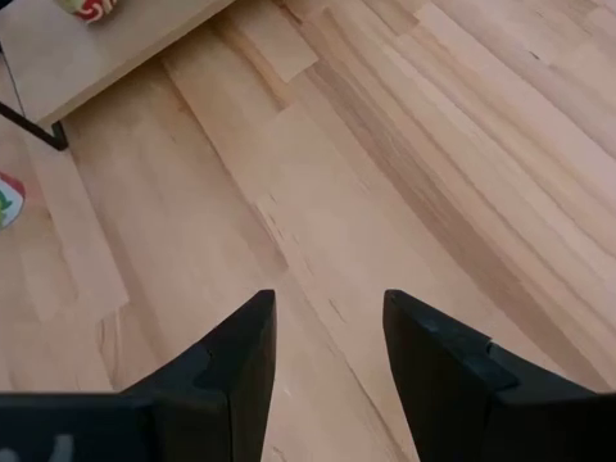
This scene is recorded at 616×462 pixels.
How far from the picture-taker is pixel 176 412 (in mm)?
40

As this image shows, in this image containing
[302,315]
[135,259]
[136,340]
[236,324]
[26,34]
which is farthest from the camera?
[26,34]

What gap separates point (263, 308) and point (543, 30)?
1.334 feet

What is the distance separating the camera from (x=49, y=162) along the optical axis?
45.3 cm

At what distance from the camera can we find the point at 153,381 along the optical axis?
0.201 ft

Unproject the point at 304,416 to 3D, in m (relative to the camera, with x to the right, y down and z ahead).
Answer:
(-0.002, 0.140, 0.313)

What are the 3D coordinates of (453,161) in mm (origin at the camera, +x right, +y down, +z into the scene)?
(122, -58, 353)

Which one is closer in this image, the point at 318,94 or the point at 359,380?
the point at 359,380

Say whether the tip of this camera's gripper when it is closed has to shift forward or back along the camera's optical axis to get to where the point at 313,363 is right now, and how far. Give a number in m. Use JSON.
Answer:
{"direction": "forward", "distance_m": 0.214}

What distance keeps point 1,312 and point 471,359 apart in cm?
47.5

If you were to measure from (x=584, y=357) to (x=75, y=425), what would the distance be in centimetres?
33.5

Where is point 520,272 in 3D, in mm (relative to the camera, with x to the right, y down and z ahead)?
(158, 31, 314)

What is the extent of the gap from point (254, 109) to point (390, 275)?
0.696ft

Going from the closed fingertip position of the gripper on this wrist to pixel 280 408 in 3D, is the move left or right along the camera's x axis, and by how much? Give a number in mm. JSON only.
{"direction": "left", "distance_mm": 28}

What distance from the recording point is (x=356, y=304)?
0.331 m

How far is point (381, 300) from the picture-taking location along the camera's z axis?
32.9 centimetres

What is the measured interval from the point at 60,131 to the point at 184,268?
0.233 meters

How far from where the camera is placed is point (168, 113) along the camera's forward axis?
437mm

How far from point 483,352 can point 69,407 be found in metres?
0.062

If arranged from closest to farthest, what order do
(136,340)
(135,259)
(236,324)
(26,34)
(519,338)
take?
(236,324) < (519,338) < (136,340) < (135,259) < (26,34)

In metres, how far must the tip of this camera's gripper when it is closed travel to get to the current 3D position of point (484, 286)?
0.242

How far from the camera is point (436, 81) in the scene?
0.380 metres

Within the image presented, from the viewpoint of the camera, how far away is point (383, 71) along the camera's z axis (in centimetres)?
39.6

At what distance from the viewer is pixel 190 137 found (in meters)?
0.420

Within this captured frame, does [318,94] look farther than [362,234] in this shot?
Yes

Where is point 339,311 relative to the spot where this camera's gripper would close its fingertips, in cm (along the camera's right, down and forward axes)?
(1.8, 4.4, 22.4)
